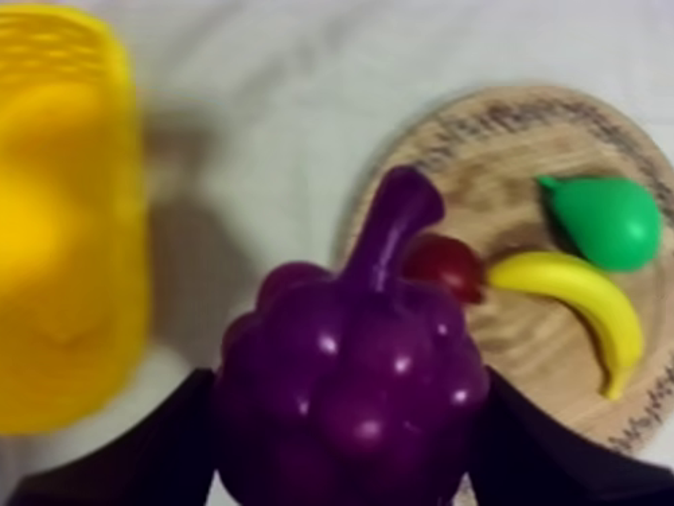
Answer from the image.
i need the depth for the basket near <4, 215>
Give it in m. 0.335
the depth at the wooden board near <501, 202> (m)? 0.367
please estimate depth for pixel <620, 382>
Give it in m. 0.368
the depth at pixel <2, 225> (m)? 0.334
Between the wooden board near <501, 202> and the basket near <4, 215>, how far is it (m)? 0.372
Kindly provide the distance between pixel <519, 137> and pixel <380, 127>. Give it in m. 0.106
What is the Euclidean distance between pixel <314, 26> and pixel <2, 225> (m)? 0.280
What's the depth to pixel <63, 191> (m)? 0.343
